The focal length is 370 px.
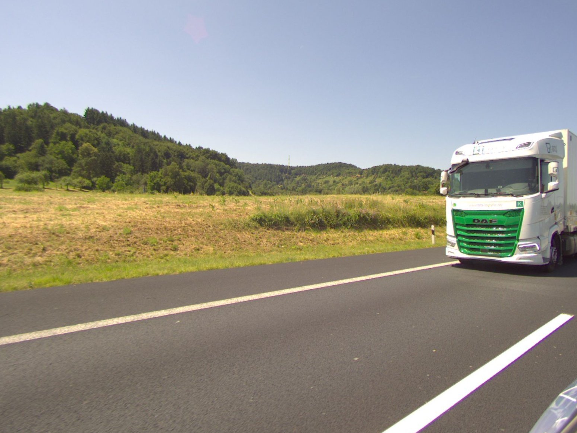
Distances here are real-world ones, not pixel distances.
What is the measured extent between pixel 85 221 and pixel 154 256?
3.30 meters

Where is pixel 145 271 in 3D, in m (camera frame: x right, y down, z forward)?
(-3.53, 1.31, 9.00)

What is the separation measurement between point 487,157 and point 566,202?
2.75m

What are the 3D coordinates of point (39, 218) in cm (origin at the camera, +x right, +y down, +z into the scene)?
(-898, 6, 1297)

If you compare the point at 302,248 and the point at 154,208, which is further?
the point at 154,208

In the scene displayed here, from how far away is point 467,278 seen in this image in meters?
8.83

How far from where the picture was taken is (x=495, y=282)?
8.33 metres

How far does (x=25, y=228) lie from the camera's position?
455 inches

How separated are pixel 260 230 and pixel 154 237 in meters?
4.96

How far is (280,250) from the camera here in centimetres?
1512

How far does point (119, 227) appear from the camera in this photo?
519 inches

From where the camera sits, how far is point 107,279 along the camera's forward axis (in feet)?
26.7

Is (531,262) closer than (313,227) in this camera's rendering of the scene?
Yes

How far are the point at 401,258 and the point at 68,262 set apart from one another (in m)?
10.4

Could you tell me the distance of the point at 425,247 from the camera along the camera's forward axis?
1792 centimetres

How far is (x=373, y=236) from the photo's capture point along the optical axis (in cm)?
2120

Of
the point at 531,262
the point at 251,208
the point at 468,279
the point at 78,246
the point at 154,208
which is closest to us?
the point at 468,279

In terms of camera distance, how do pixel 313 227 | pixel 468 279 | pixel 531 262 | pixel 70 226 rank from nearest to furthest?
pixel 468 279 → pixel 531 262 → pixel 70 226 → pixel 313 227

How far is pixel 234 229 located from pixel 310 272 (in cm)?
723

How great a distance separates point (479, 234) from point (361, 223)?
11635mm

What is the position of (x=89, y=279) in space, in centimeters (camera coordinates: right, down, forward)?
(-431, 132, 787)

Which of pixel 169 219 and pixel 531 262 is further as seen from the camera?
pixel 169 219

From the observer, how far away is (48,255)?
10549 mm
